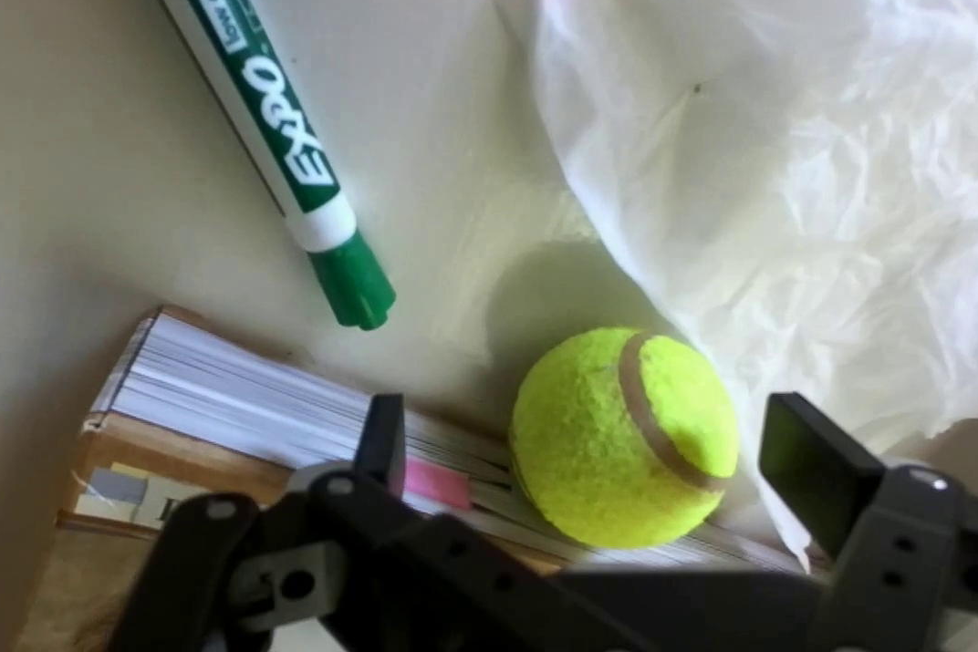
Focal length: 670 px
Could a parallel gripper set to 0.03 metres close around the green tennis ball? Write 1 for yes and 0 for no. 0
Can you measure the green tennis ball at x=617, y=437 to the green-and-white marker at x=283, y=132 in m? 0.109
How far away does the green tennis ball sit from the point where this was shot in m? 0.168
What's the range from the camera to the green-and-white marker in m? 0.155
